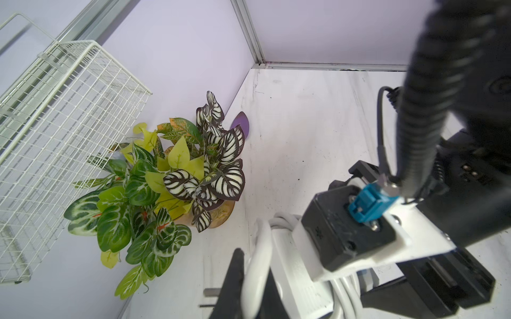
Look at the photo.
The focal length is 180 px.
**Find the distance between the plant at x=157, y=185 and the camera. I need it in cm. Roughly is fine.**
27

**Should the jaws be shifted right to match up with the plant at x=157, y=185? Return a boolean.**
false

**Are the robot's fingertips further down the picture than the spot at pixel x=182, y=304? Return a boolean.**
false

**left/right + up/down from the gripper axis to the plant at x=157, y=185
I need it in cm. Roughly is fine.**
left by 14; down by 7

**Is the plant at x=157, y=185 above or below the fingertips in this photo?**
above

